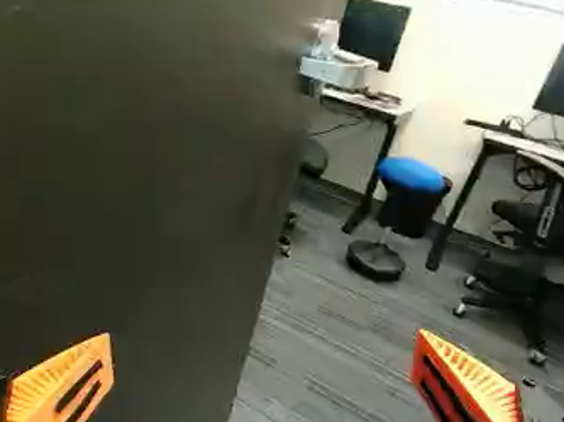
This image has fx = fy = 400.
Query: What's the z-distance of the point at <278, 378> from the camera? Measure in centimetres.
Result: Close to 133.9cm.
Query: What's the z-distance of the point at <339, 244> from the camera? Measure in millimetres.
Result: About 2450mm from the camera.
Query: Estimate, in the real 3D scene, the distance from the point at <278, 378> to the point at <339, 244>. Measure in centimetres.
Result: That's roughly 122.2cm.
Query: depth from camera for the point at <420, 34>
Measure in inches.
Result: Depth: 105.8in.
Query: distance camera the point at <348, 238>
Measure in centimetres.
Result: Its depth is about 257.4cm.
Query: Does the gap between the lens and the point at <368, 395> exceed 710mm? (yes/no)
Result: Yes.
